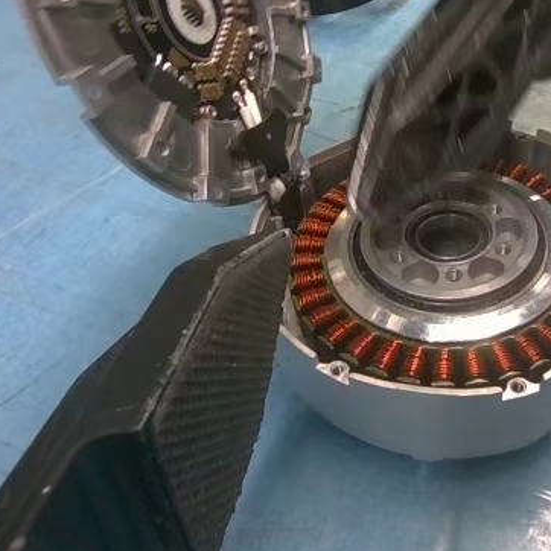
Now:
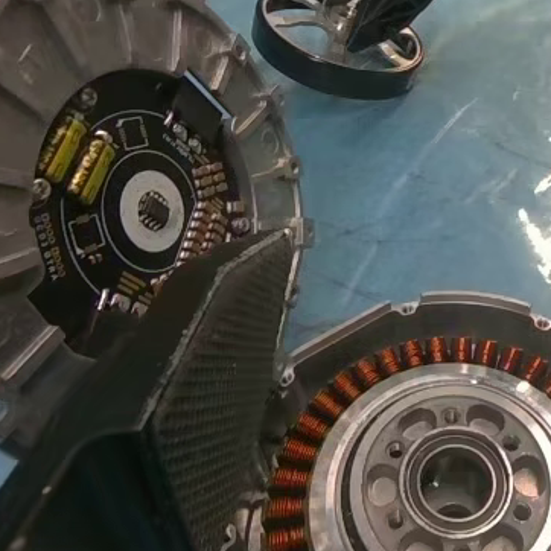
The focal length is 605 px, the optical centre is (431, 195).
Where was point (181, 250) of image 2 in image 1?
[215, 49]
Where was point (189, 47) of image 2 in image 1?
out of view
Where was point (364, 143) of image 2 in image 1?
[364, 45]
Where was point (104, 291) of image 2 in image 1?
[159, 55]
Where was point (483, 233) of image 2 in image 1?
hidden
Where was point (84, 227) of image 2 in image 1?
[142, 1]
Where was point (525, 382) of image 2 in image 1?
[509, 178]
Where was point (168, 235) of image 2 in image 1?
[204, 32]
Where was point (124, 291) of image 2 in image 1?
[173, 62]
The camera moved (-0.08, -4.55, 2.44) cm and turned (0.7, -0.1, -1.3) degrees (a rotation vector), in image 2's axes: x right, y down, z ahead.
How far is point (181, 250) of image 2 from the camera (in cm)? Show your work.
Same point in image 1: (215, 49)
Lens distortion: small
Corrected for the turn = (215, 49) rotated by (-0.7, 0.1, 1.3) degrees = (220, 52)
Parallax in y = 52 - 250 = -198 px
Pixels from centre = 52 - 195 = -143 px
Depth = (focal length * move down - pixels from centre * move ahead) / parallax = (605 * (-4.55) - (-143) * 2.44) / (-198) = (-2752.75 - (-348.92)) / (-198) = -2403.83 / (-198) = 12.1 cm
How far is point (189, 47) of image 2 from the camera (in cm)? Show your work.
Same point in image 1: out of view, so can't triangulate
Depth ≈ 12.4 cm
